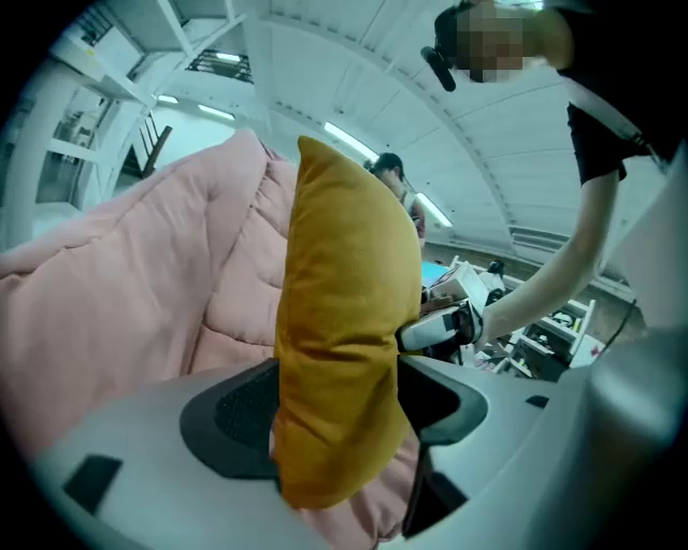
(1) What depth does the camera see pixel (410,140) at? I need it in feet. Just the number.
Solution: 7.4
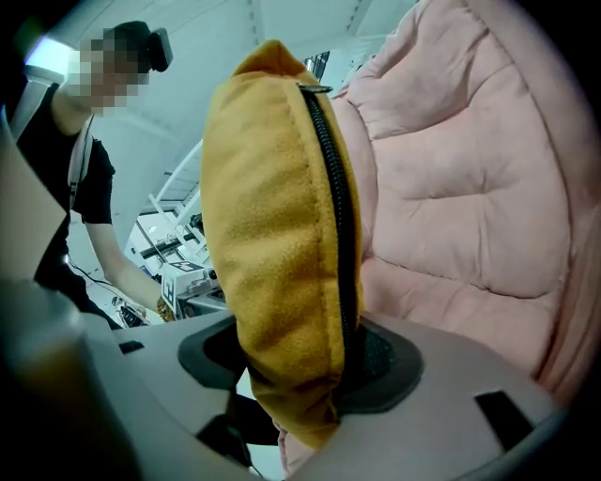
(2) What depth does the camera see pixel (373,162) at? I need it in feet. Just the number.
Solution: 1.0
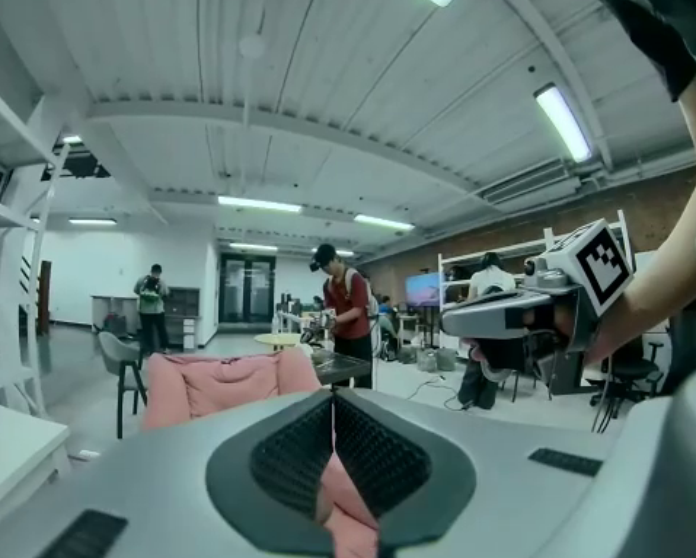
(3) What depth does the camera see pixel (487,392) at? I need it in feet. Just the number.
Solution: 6.5
